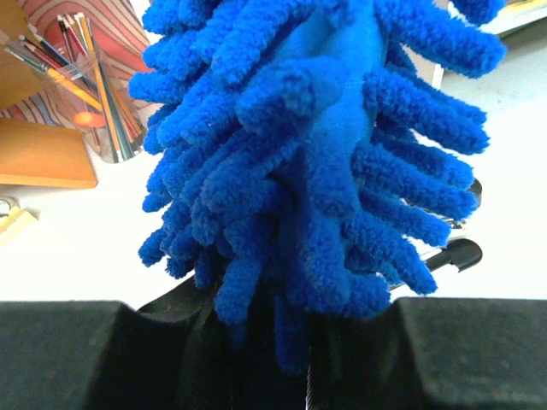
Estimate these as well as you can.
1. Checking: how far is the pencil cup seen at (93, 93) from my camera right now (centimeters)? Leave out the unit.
43.0
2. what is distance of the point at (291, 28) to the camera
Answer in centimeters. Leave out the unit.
6.6
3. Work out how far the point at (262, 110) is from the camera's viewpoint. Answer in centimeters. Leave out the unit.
6.3
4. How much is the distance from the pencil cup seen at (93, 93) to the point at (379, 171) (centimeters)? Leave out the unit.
46.1
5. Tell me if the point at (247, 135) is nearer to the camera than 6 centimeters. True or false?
False.
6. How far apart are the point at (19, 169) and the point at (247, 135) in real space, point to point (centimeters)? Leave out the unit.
46.0
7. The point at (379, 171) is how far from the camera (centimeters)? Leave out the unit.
7.0
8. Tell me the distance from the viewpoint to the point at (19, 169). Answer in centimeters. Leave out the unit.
41.1
